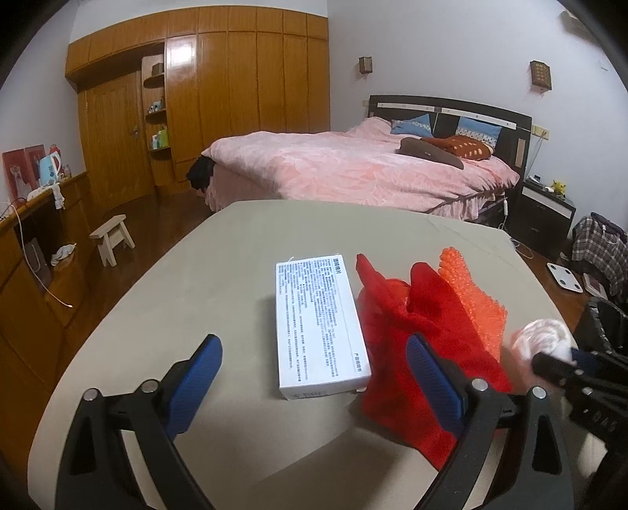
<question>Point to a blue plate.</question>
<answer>The camera can't see the blue plate from here.</answer>
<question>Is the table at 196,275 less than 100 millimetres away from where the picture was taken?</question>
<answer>No.</answer>
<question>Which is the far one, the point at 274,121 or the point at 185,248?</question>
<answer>My answer is the point at 274,121.</answer>
